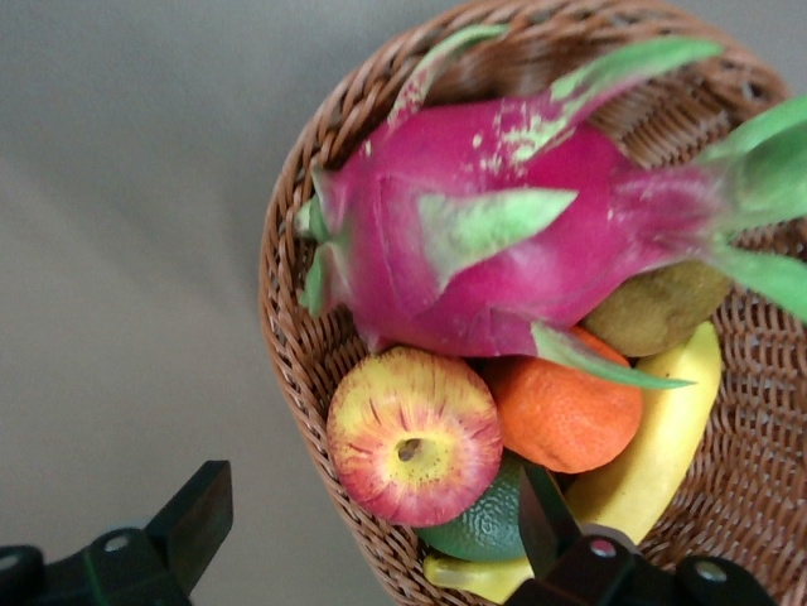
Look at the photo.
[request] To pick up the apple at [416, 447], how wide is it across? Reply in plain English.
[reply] Maybe 6.6 centimetres.
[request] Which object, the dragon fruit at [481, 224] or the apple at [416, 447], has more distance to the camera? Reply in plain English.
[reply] I think the apple.
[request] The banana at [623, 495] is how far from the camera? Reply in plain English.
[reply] Depth: 24.2 centimetres.
